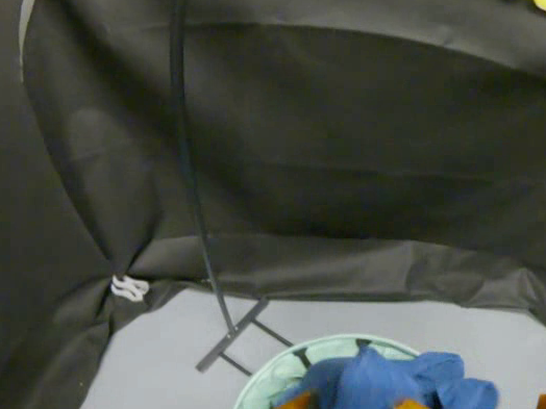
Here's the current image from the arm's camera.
Could you estimate how far the point at (x=327, y=300) is from the camera? Give it in centimeters.
I'd estimate 99.2 centimetres.
For this image, determine the depth of the grey floor near (x=152, y=392). Give it in centimeters.
The grey floor near (x=152, y=392) sits about 79.8 centimetres away.
At what distance from the camera does the point at (x=98, y=170) appear? Give it in centimeters.
About 74.5 centimetres.
Depth estimate for the point at (x=421, y=270), please. Give it in centimeters.
The point at (x=421, y=270) sits about 85.9 centimetres away.
From the point at (x=98, y=170), how far is the grey floor near (x=152, y=392)? Give it in centimeters.
I get 70.7 centimetres.
If I'm looking through this camera, how far away is the point at (x=428, y=308)? Give it in centimeters.
It's roughly 91.4 centimetres from the lens.
